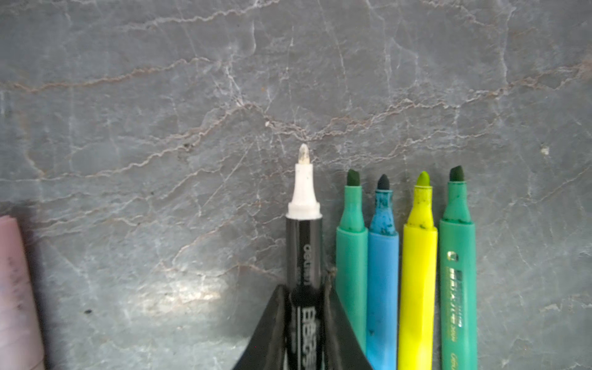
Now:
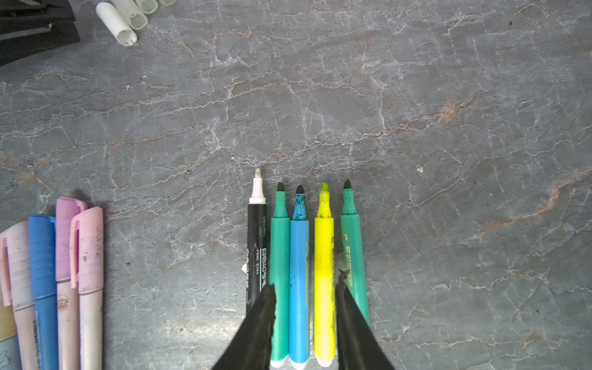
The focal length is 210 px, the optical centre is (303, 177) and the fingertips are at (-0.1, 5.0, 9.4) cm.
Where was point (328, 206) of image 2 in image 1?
[430, 210]
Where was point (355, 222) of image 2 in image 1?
[471, 236]
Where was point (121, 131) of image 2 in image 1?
[33, 59]
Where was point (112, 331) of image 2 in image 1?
out of view
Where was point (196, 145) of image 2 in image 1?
[198, 97]
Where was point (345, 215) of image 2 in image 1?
[452, 223]
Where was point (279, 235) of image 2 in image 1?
[353, 260]
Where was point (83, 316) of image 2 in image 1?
out of view
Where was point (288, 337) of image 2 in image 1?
out of view
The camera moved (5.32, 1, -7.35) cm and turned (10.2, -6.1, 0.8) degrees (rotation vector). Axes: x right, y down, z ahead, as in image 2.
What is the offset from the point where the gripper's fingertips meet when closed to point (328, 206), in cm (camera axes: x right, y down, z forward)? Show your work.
In image 1: (430, 210)
Lens distortion: small
Without the rotation = (430, 210) rotated by (-10.2, 6.1, -0.8) degrees = (471, 252)
Disparity in x = 471 - 328 = 143 px
Pixels from centre = 471 - 303 = 168 px
Depth = (focal length * move right - pixels from centre * move ahead) / disparity = (210 * 5.32 - 168 * (-7.35)) / 143 = (1117.2 - (-1234.8)) / 143 = 2352 / 143 = 16.4 cm
Right of the camera ≈ 1.9 cm
Down from the camera ≈ 2.1 cm
Offset = (right, down, depth) - fingertips = (1.9, 2.1, 16.4) - (-0.1, 5.0, 9.4) = (2.0, -2.9, 7.0) cm
Would the fingertips close on that exact spot? no
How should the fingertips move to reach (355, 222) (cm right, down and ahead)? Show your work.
In image 1: (471, 236)
Lens distortion: small
Without the rotation = (471, 236) rotated by (-10.2, 6.1, -0.8) degrees = (528, 285)
Disparity in x = 528 - 355 = 173 px
Pixels from centre = 528 - 303 = 225 px
Depth = (focal length * move right - pixels from centre * move ahead) / disparity = (210 * 5.32 - 225 * (-7.35)) / 173 = (1117.2 - (-1653.75)) / 173 = 2770.95 / 173 = 16.0 cm
Right of the camera ≈ 4.0 cm
Down from the camera ≈ 3.2 cm
Offset = (right, down, depth) - fingertips = (4.0, 3.2, 16.0) - (-0.1, 5.0, 9.4) = (4.1, -1.8, 6.6) cm
Would the fingertips close on that exact spot? no
